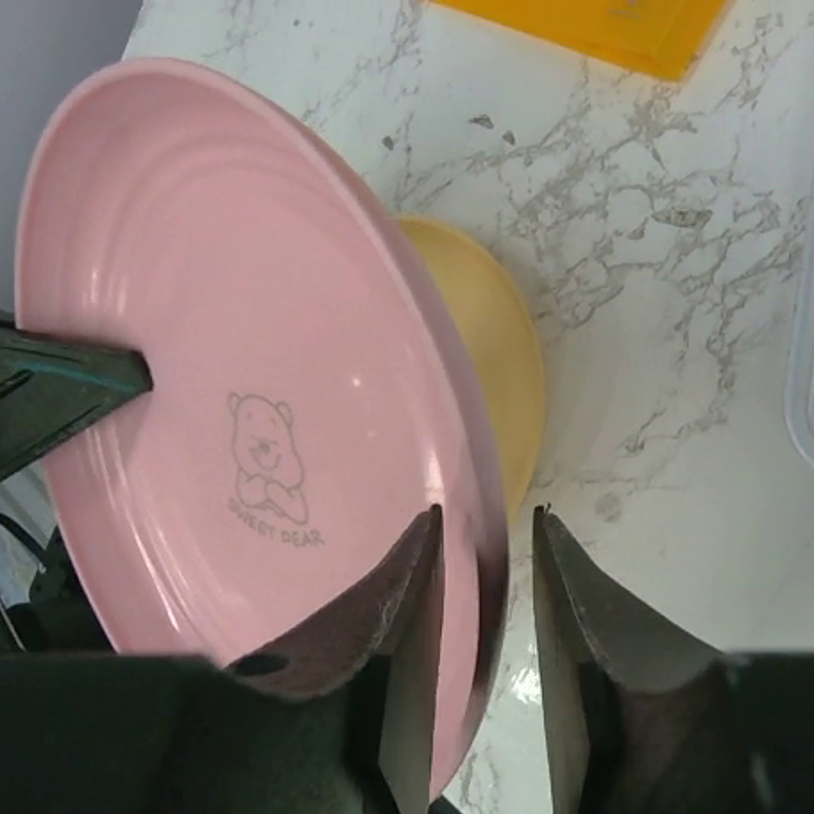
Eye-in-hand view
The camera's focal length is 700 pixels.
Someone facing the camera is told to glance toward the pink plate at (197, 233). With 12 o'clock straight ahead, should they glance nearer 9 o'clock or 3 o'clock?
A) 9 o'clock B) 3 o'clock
B
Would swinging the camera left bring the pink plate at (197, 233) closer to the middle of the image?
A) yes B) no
A
